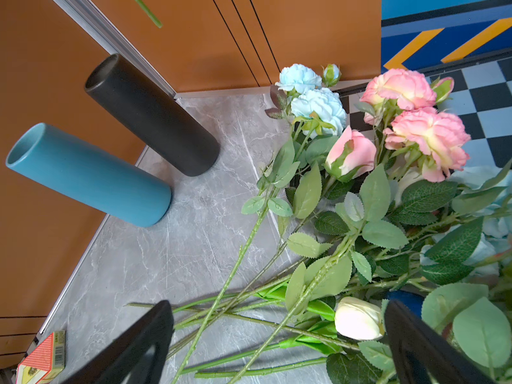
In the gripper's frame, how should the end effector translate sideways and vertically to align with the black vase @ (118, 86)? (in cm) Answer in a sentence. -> You'd move 22 cm left and 7 cm up.
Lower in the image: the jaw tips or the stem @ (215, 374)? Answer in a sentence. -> In the image, the stem @ (215, 374) appears lower than the jaw tips.
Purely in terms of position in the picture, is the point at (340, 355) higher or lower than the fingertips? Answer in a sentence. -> In the picture, the point at (340, 355) appears lower than the fingertips.
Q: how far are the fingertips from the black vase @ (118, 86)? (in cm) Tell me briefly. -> About 35 cm from the black vase @ (118, 86).
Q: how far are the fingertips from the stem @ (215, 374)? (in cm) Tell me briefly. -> About 27 cm from the stem @ (215, 374).
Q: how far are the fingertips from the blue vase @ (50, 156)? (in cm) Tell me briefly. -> About 37 cm from the blue vase @ (50, 156).
